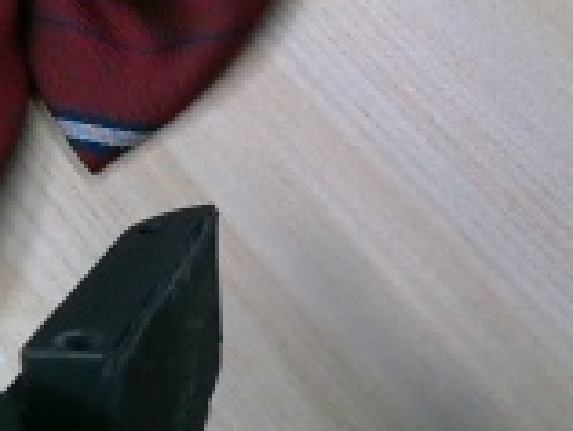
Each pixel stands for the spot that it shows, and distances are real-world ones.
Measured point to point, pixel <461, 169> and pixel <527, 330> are 3.3 centimeters apart.
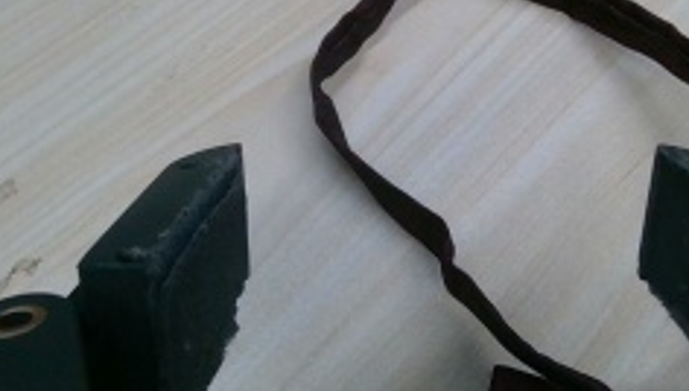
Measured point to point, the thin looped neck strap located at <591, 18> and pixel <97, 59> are 15.5 centimeters apart.
